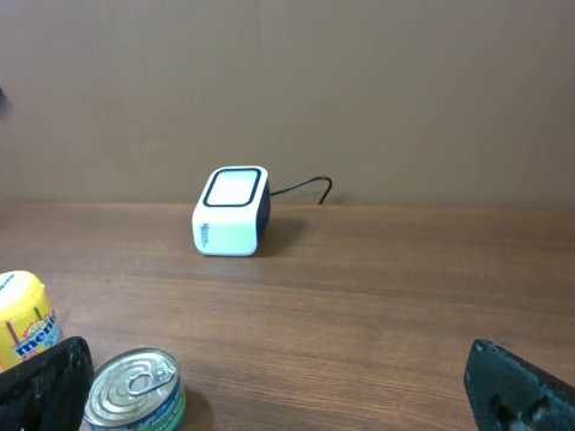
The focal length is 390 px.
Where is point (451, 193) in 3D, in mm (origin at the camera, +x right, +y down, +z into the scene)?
(255, -35, 610)

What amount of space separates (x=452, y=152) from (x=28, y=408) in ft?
1.99

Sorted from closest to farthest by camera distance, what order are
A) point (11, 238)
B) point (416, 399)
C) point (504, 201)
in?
1. point (416, 399)
2. point (504, 201)
3. point (11, 238)

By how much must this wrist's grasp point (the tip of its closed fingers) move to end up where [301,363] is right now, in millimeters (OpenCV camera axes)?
(14, 95, 247)

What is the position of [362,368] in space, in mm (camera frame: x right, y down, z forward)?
(63, 129, 330)

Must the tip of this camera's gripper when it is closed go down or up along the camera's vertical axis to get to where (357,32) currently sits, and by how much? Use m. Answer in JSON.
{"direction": "up", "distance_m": 0.290}

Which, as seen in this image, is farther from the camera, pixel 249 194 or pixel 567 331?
pixel 249 194

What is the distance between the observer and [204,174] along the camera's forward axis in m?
0.70

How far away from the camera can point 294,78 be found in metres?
0.59

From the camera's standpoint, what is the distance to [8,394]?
0.07 metres

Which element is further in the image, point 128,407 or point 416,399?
point 416,399

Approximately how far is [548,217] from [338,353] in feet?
1.26

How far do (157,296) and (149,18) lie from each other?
0.43 metres

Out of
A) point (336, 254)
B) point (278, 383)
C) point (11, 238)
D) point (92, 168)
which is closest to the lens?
point (278, 383)

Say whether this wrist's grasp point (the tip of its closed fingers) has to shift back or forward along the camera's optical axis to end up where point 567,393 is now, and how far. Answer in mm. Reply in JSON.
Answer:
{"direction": "back", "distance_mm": 28}

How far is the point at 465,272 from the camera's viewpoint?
1.452ft

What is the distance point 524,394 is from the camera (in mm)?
74

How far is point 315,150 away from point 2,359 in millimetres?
480

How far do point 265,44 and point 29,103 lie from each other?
1.574 ft

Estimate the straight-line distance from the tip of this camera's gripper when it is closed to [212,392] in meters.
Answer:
0.26

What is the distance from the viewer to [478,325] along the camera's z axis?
14.33 inches

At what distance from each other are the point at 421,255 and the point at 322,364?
21.3 centimetres

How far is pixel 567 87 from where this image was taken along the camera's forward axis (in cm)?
51.3

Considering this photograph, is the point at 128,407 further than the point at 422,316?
No

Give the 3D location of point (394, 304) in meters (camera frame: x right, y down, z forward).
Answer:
(0.110, 0.092, 0.402)

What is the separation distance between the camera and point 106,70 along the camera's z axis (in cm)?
65.5

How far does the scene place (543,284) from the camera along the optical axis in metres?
0.41
